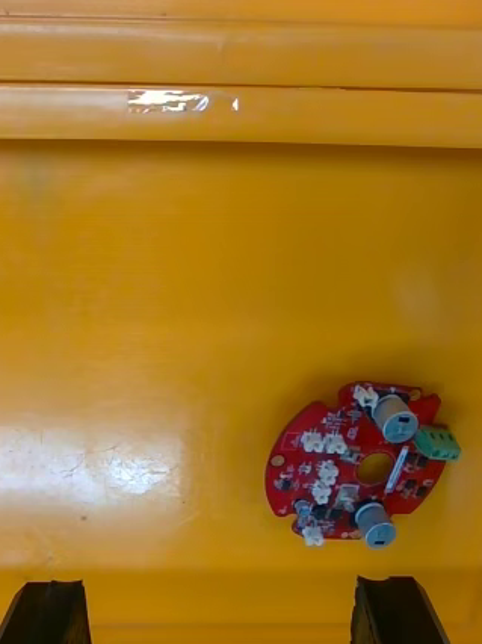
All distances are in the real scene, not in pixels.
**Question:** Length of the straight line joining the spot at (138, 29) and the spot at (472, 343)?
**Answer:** 19.5 centimeters

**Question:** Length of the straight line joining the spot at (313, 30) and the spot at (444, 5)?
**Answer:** 8.6 centimeters

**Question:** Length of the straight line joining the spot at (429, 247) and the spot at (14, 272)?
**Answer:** 17.7 centimeters

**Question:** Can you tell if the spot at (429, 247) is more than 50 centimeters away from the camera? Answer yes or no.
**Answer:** No

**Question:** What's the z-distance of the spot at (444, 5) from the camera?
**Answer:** 21.7 centimeters

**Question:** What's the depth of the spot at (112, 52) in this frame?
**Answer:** 16.2 centimeters

